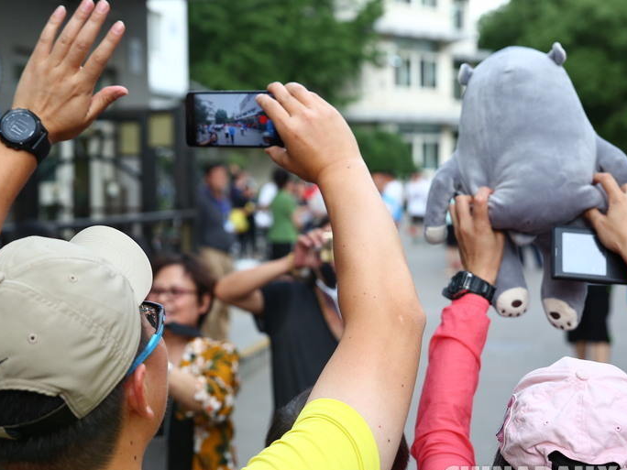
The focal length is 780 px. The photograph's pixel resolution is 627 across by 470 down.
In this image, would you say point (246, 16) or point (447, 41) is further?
point (447, 41)

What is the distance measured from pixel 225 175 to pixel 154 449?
7255mm

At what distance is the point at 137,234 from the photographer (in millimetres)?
8195

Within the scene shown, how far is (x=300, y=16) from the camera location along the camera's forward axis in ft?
100

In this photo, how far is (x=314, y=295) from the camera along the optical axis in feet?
12.0

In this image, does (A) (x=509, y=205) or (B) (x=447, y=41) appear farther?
(B) (x=447, y=41)

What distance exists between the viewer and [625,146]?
33963mm

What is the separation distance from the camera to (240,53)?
2953 centimetres

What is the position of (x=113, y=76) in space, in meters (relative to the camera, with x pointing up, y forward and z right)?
(2.10, 10.26, -2.65)

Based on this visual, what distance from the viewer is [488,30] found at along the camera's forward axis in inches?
1476

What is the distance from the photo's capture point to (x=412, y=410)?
6.25 metres

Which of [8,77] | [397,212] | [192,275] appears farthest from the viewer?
[397,212]

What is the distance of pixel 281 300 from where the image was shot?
368 centimetres

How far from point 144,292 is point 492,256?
944 millimetres

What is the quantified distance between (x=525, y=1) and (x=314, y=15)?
33.7 feet

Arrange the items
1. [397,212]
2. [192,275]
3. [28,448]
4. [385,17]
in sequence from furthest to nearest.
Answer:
[385,17], [397,212], [192,275], [28,448]

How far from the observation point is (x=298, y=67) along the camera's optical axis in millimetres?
31026

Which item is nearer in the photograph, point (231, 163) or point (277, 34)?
point (231, 163)

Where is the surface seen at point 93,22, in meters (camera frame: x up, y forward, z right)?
(0.47, 1.72, -0.49)

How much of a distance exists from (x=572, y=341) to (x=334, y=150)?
5757mm

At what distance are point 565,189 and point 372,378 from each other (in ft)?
2.91

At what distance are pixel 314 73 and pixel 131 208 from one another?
22.4 meters

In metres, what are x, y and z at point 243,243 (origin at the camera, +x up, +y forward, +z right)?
(-0.18, 17.22, -1.55)
